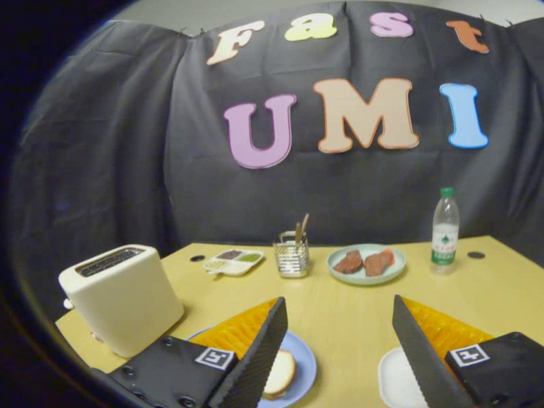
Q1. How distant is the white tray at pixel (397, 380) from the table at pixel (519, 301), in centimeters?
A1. 32.6 centimeters

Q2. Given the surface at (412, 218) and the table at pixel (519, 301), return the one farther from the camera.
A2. the surface at (412, 218)

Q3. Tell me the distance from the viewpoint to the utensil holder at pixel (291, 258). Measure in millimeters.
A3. 591 millimeters

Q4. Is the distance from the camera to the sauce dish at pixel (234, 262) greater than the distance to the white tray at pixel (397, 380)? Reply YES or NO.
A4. YES

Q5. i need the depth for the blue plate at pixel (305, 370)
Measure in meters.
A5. 0.223 meters

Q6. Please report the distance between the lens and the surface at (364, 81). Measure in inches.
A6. 28.6 inches

